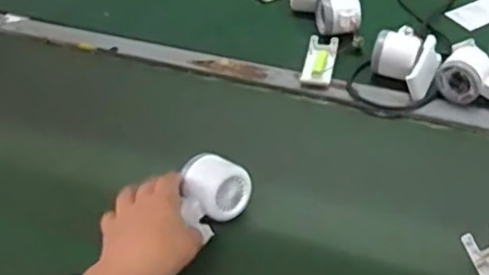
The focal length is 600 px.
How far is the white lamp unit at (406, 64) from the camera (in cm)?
80.9
